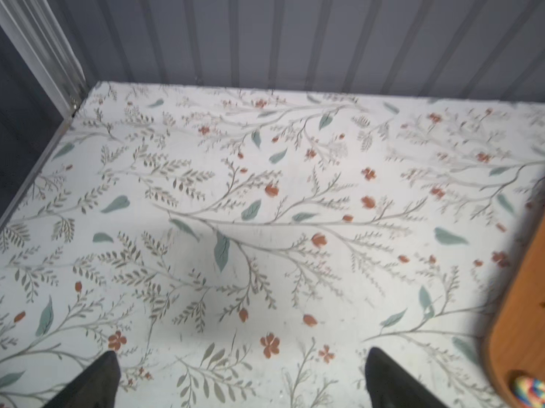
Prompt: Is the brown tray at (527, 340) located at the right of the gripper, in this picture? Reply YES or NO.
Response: YES

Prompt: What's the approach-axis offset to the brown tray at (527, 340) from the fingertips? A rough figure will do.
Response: 7 cm

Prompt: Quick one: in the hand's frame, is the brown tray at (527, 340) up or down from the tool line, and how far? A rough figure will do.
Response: down by 8 cm

